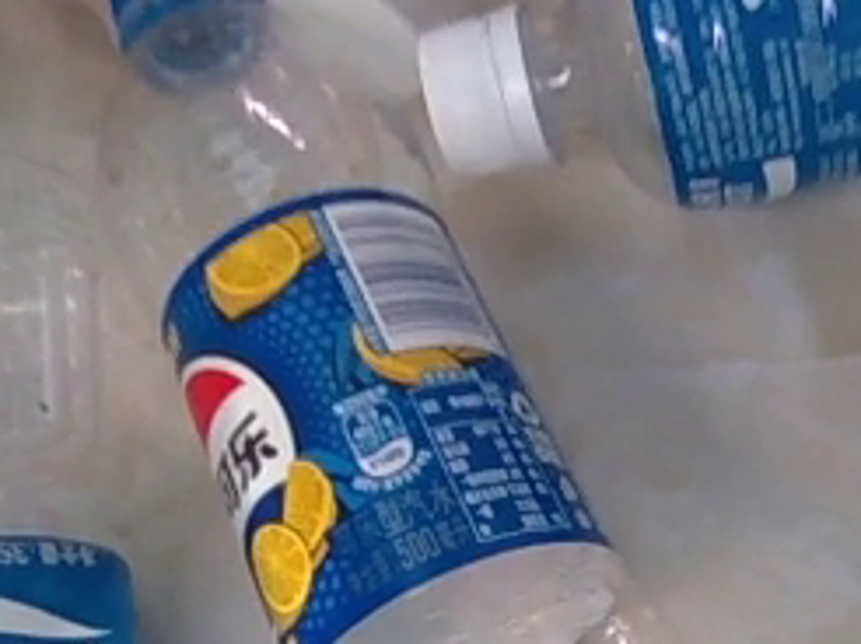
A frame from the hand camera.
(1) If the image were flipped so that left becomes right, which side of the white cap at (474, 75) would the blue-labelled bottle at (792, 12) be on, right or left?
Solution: left
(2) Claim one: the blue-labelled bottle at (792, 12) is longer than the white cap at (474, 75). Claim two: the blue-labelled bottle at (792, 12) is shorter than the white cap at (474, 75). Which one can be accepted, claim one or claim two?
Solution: claim one
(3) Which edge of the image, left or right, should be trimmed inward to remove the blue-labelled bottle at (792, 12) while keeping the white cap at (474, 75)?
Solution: right
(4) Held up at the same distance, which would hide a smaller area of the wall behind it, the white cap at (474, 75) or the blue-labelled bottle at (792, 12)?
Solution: the white cap
